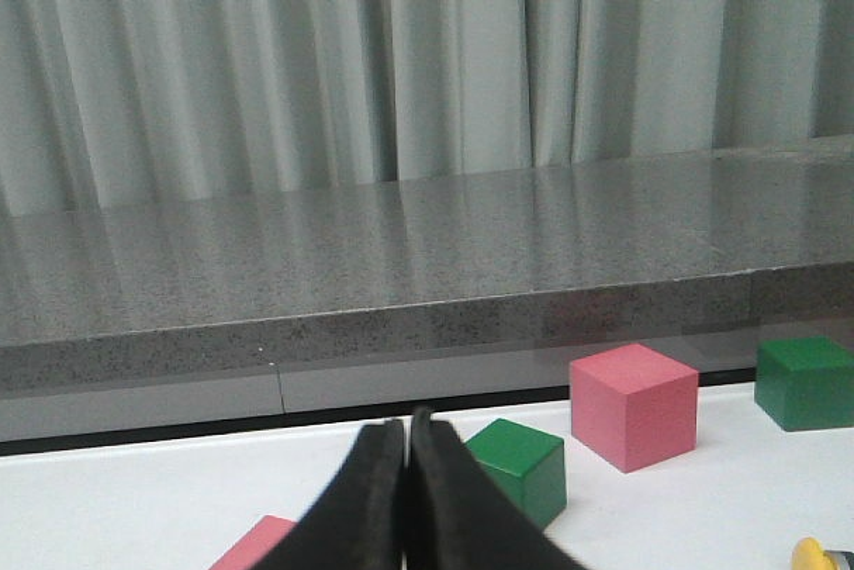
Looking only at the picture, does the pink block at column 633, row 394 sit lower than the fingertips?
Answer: no
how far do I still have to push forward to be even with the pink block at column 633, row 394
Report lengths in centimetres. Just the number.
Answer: 29.4
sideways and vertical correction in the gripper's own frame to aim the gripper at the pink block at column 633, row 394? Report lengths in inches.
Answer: right: 5.9, down: 5.2
